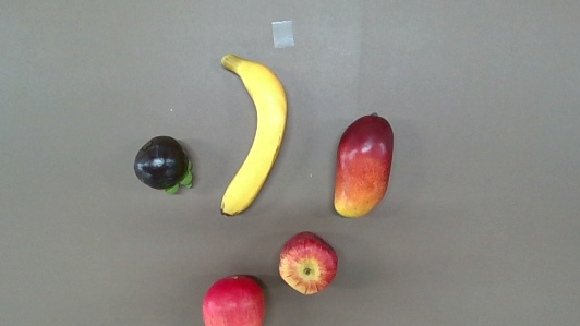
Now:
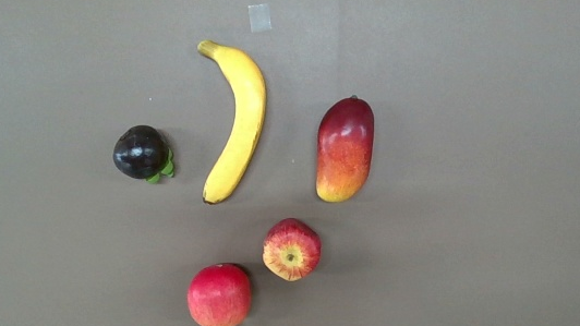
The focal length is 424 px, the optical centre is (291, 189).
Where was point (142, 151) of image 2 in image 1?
[164, 161]
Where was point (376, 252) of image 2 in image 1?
[390, 268]
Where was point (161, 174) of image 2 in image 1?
[180, 185]
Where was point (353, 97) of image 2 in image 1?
[374, 115]
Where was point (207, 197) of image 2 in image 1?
[225, 209]
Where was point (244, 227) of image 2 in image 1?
[260, 239]
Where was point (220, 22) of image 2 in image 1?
[244, 37]
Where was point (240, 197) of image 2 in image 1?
[257, 210]
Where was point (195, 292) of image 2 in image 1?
[211, 304]
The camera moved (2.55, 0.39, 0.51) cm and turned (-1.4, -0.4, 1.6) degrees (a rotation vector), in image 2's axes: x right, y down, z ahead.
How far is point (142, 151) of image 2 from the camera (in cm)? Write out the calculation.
Match in image 1: (164, 161)
Lens distortion: small
Without the rotation = (164, 161) rotated by (1.4, 0.4, -1.6) degrees = (166, 154)
Shift in x = 166 − 142 = 24 px
Pixels from centre = 166 − 291 = -125 px
Depth = (focal length × move right − pixels from centre × move ahead) ÷ shift = (424 × 2.55 − (-125) × 0.51) ÷ 24 = (1081.2 − (-63.75)) ÷ 24 = 1144.95 ÷ 24 = 47.7 cm
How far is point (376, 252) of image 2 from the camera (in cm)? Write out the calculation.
Match in image 1: (390, 268)
Lens distortion: small
Without the rotation = (390, 268) rotated by (1.4, 0.4, -1.6) degrees = (395, 255)
Shift in x = 395 − 376 = 19 px
Pixels from centre = 395 − 291 = 104 px
Depth = (focal length × move right − pixels from centre × move ahead) ÷ shift = (424 × 2.55 − 104 × 0.51) ÷ 19 = (1081.2 − 53.04) ÷ 19 = 1028.16 ÷ 19 = 54.1 cm
